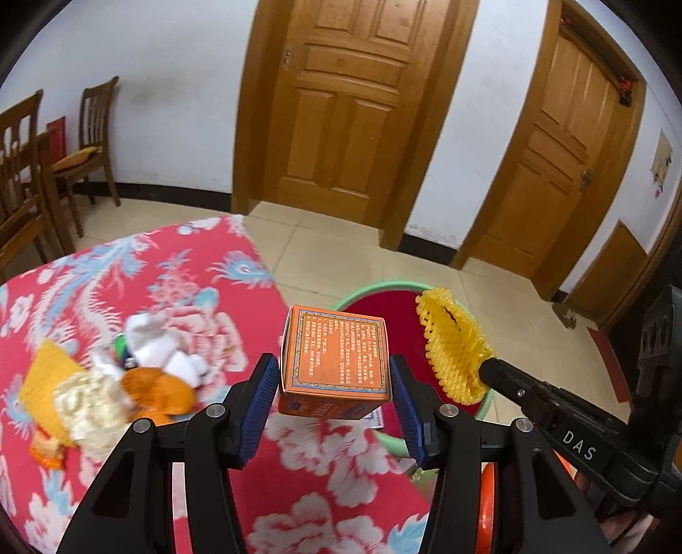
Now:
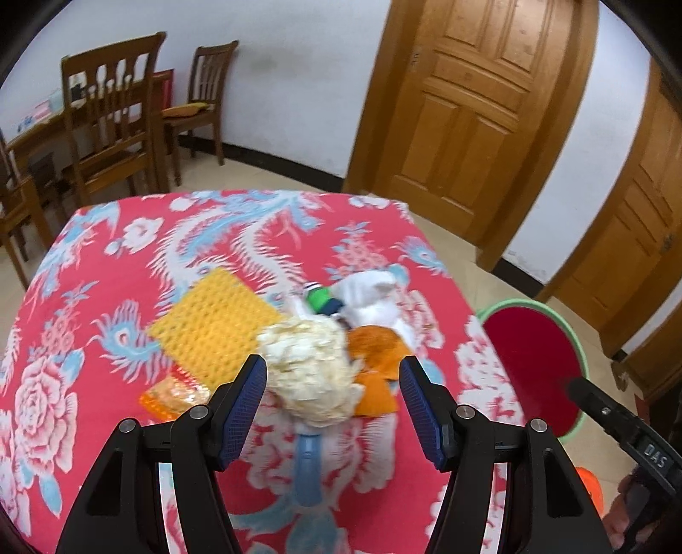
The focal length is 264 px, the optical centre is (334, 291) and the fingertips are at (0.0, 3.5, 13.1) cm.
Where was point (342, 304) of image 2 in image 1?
[129, 348]
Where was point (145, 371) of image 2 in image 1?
[31, 429]
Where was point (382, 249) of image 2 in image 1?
[196, 276]
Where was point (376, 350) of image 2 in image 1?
[143, 390]
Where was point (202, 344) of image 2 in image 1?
[43, 403]
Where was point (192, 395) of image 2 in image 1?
[48, 442]
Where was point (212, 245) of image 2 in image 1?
[61, 312]
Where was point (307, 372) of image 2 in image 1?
[80, 417]
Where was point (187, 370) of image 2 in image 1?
[43, 424]
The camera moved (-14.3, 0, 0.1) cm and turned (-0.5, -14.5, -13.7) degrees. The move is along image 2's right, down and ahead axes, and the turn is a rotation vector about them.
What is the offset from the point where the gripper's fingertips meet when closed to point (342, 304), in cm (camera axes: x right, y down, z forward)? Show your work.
Match in image 1: (129, 348)
Lens distortion: too large to triangulate
Depth ≈ 21.8 cm
Right of the camera = (x - centre x) × depth / focal length = (342 - 334) × 21.8 / 264 = 0.7 cm
Down from the camera = (y - centre y) × depth / focal length = (304 - 291) × 21.8 / 264 = 1.1 cm
From the fingertips = (right, down, depth) - fingertips = (0.7, 1.1, 21.8) - (0.0, 3.5, 13.1) = (0.7, -2.4, 8.7) cm
Between the fingers? no
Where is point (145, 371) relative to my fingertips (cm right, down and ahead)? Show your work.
Match in image 1: (31, 429)
Lens distortion: too large to triangulate
Depth ≈ 16.5 cm
Right of the camera ≈ -15.2 cm
Down from the camera ≈ 6.4 cm
From the fingertips = (right, down, depth) - fingertips = (-15.2, 6.4, 16.5) - (0.0, 3.5, 13.1) = (-15.2, 2.9, 3.4) cm
Between the fingers? no
